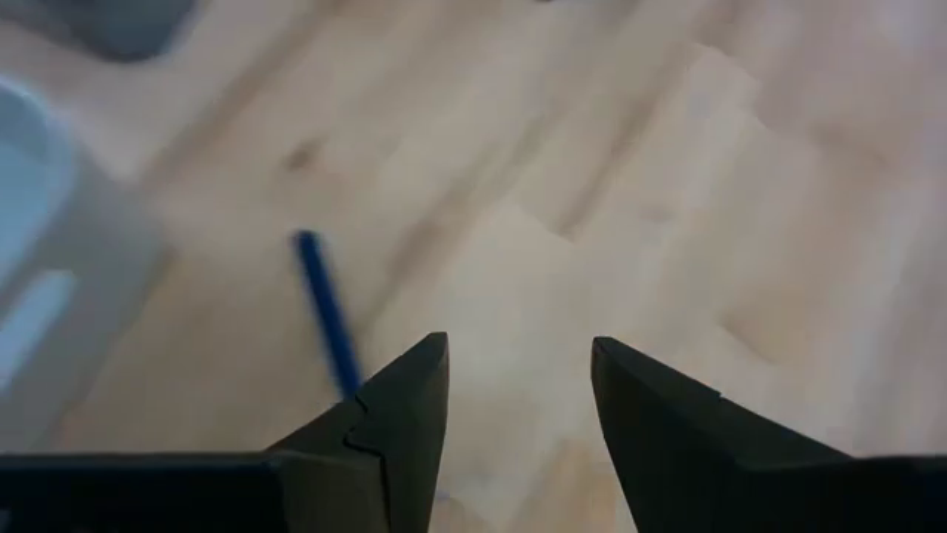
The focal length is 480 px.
Left or right: where is the white bin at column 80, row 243 relative to the jaws?

Left

in my own camera frame should I move up or down so I'm pointing straight at the white bin

Up

Along the approach axis, how far is the white bin ahead of the jaws? Roughly is fine.

0.05 m

